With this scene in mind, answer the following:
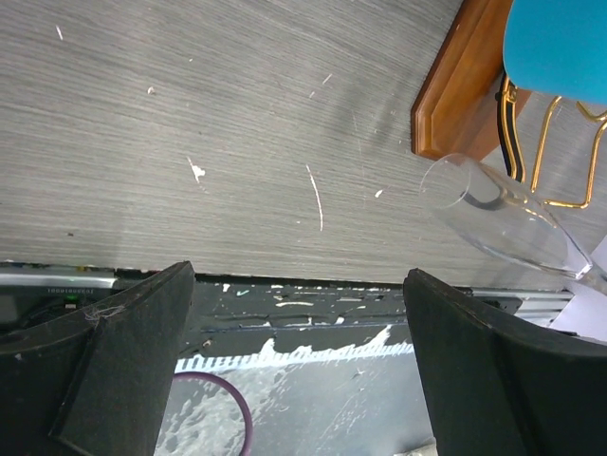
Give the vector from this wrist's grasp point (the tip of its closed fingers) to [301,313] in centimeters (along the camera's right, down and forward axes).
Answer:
(-0.1, 8.2, 29.2)

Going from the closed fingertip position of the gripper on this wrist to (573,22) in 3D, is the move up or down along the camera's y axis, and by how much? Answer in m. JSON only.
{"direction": "up", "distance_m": 0.117}

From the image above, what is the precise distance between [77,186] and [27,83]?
0.235ft

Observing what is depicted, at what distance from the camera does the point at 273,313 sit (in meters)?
0.422

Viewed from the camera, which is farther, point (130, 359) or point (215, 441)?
point (215, 441)

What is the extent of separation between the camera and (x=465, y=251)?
1.707ft

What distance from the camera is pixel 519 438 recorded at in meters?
0.074

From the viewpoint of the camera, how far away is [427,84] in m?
0.339

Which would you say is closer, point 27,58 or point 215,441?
point 27,58

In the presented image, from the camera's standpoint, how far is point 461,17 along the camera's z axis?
316 mm

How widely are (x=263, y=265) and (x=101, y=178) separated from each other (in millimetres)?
170

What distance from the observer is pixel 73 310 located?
29.2 centimetres

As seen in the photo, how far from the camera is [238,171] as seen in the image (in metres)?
0.311

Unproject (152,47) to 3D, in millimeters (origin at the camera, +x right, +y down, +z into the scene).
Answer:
(-98, -118, 239)

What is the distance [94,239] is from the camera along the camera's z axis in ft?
0.953

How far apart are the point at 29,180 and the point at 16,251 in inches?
2.31

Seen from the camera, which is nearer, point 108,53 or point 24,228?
point 108,53

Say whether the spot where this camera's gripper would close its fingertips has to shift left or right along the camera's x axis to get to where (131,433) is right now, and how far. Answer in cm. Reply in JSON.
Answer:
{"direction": "left", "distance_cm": 4.3}

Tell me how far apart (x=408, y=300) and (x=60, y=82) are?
0.241m

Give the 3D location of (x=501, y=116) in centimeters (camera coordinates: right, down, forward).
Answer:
(18.6, -10.6, 34.6)

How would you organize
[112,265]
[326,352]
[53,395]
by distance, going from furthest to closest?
[326,352] > [112,265] > [53,395]

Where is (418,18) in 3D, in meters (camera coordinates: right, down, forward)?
(0.096, -0.175, 0.305)

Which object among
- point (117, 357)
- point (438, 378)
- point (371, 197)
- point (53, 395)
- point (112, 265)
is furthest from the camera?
point (371, 197)

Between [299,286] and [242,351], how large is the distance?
10.2 centimetres

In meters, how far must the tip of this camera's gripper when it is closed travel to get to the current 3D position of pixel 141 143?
0.183

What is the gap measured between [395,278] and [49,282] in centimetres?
37.8

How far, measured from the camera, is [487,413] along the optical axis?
8.3cm
